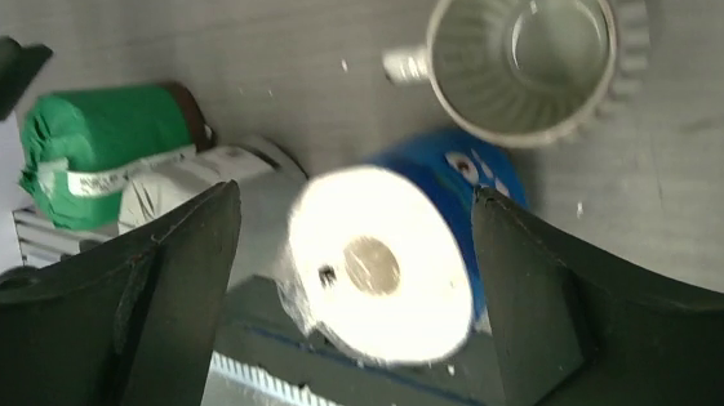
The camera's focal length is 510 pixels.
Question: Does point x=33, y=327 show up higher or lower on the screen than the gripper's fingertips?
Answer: lower

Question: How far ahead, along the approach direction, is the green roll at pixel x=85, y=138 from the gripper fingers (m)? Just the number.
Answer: 0.161

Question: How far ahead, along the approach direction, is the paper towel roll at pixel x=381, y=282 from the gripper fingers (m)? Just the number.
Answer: 0.023

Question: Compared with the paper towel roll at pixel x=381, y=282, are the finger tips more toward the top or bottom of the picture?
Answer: top

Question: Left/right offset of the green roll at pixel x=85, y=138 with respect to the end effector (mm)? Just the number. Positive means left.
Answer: 211

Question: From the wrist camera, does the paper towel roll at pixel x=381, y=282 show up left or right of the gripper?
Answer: right

